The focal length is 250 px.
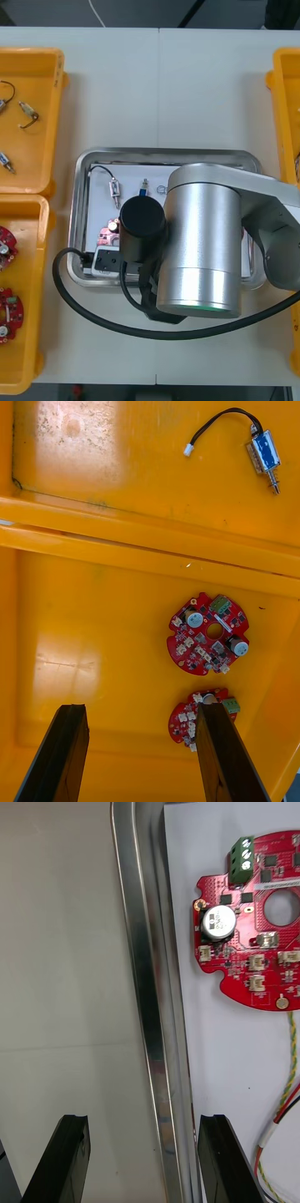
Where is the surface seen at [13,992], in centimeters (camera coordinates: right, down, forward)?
(-9.3, -0.7, 17.4)

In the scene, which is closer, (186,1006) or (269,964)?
(269,964)

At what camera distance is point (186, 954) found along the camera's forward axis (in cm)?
14.6

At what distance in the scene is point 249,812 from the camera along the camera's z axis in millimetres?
123

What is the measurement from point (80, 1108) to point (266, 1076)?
140mm

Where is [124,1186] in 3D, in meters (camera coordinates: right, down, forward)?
(-0.018, 0.163, 0.215)

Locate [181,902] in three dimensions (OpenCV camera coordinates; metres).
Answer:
(0.020, -0.056, 0.138)

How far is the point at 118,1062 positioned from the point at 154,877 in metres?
0.121

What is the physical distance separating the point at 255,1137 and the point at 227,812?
205 millimetres

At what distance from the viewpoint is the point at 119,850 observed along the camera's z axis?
4.28 inches

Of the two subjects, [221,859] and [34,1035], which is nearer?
[221,859]

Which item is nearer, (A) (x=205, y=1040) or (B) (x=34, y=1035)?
(A) (x=205, y=1040)

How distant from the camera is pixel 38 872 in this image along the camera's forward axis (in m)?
0.148

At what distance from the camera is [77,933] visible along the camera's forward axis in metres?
0.155

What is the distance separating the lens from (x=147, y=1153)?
0.200 meters

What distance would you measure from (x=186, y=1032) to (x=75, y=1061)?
0.280 ft

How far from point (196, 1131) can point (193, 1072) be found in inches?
1.98

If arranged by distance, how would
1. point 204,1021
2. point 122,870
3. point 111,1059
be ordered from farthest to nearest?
point 111,1059 > point 204,1021 > point 122,870

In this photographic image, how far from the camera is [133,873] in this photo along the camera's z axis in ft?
0.364

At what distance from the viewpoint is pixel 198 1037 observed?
0.527 ft

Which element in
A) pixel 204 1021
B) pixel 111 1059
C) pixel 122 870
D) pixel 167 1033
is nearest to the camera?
pixel 122 870

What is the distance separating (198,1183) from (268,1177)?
2.11 inches

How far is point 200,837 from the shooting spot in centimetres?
12.8
